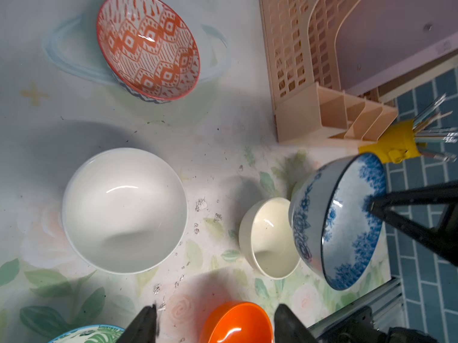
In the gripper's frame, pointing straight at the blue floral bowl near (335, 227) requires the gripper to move down.
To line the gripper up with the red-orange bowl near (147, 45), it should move 0.092 metres to the left and 0.131 metres up.
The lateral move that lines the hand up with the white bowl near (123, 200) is 0.113 metres to the left.
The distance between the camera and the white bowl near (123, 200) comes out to 0.252 metres.
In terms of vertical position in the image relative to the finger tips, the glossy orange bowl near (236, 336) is further down.
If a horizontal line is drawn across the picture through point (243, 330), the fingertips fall above it.
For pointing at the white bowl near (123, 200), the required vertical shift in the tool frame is down.
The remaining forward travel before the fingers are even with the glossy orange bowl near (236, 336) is 0.121 metres.
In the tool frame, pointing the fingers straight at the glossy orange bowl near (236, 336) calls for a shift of 0.033 metres to the right and 0.235 metres down.
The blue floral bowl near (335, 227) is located 0.198 metres from the end effector's fingertips.
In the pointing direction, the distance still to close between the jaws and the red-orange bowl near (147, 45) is 0.271 metres.
